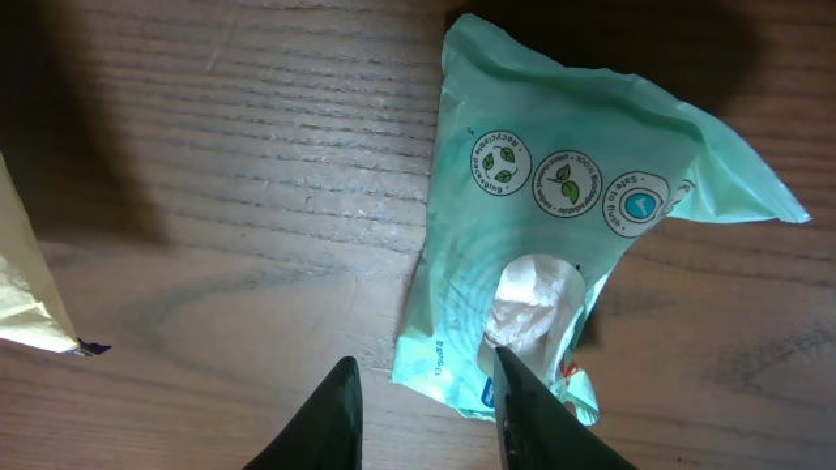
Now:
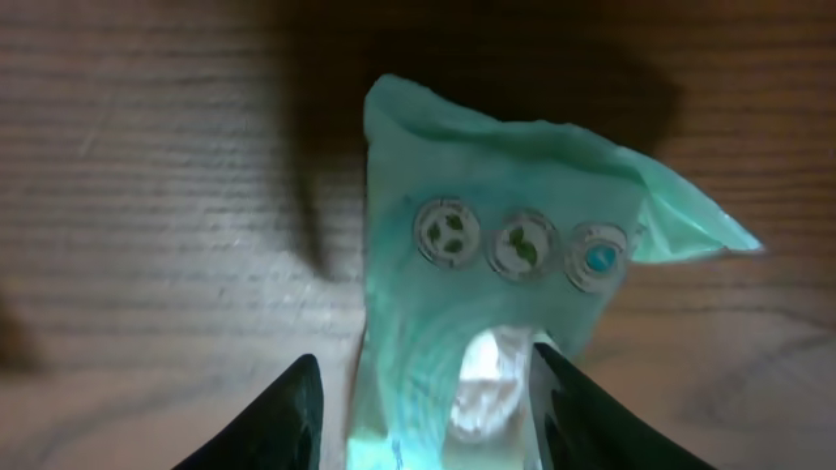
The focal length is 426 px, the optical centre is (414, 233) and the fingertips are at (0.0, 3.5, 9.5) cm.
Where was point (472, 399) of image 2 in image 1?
[508, 316]
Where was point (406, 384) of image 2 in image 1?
[452, 294]
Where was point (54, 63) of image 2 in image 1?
out of view
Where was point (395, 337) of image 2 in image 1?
[446, 253]
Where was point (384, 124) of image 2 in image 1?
[458, 61]
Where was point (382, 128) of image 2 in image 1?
[455, 64]
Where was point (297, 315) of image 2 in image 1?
[368, 227]
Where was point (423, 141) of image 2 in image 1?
[491, 79]
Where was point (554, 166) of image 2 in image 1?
[612, 114]
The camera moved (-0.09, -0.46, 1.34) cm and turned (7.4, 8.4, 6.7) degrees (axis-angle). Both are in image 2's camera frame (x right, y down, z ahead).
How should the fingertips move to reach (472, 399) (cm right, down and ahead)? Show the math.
In image 1: (508, 316)
Lens distortion: small
With the camera's turn undone = (508, 316) rotated by (-7.4, -8.4, -6.7) degrees = (458, 364)
Disparity in y = 364 − 399 = -35 px
Pixels from centre = 364 − 233 = 131 px
Depth = (focal length × move down − pixels from centre × move ahead) / disparity = (426 × (-0.46) − 131 × 1.34) / (-35) = (-195.96 − 175.54) / (-35) = -371.5 / (-35) = 10.6 cm
Right of the camera = (x − centre x) × depth / focal length = (472 − 414) × 10.6 / 426 = 1.4 cm
Down from the camera = (y − centre y) × depth / focal length = (399 − 233) × 10.6 / 426 = 4.1 cm
Offset = (right, down, depth) − fingertips = (1.4, 4.1, 10.6) − (0.0, 3.5, 9.5) = (1.4, 0.6, 1.1) cm
Between the fingers? maybe
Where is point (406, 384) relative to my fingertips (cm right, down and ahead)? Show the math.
In image 1: (452, 294)
Lens distortion: small
With the camera's turn undone = (452, 294) rotated by (-7.4, -8.4, -6.7) degrees = (400, 350)
Disparity in y = 350 − 384 = -34 px
Pixels from centre = 350 − 233 = 117 px
Depth = (focal length × move down − pixels from centre × move ahead) / disparity = (426 × (-0.46) − 117 × 1.34) / (-34) = (-195.96 − 156.78) / (-34) = -352.74 / (-34) = 10.4 cm
Right of the camera = (x − centre x) × depth / focal length = (406 − 414) × 10.4 / 426 = -0.2 cm
Down from the camera = (y − centre y) × depth / focal length = (384 − 233) × 10.4 / 426 = 3.7 cm
Offset = (right, down, depth) − fingertips = (-0.2, 3.7, 10.4) − (0.0, 3.5, 9.5) = (-0.2, 0.2, 0.9) cm
Between the fingers? maybe
